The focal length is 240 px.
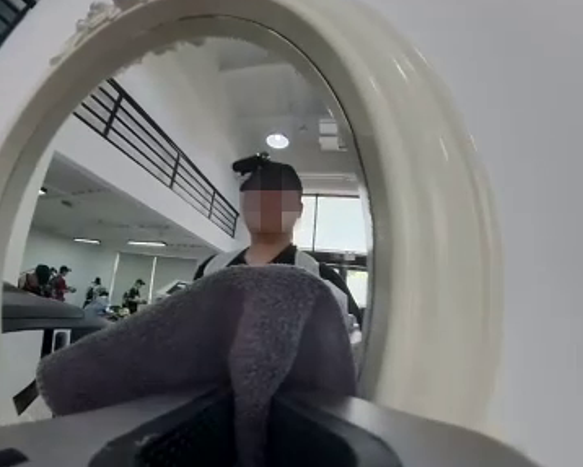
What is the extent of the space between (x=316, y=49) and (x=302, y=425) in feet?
0.656

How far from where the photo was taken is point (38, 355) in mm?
509

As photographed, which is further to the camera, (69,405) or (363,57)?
(363,57)

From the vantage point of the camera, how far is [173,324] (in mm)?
92

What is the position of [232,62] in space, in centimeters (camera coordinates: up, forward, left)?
(314.7, 400.5, 97.2)

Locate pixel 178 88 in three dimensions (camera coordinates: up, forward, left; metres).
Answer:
(2.416, 3.497, 1.745)

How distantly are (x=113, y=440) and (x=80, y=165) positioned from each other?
3109mm

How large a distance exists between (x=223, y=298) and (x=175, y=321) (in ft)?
0.079

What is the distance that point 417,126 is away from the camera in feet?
0.335

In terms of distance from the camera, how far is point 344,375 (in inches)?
3.73

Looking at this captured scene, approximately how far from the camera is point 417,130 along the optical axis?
0.102 m

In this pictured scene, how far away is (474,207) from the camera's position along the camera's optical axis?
0.294ft

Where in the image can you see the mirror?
(116, 209)

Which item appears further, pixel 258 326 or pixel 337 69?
pixel 337 69

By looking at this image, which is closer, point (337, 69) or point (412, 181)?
point (412, 181)

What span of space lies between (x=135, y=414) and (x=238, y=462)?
0.059 meters

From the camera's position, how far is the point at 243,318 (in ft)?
0.310

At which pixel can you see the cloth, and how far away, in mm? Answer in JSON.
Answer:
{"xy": [214, 339], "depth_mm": 93}

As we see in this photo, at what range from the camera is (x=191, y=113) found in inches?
155.36
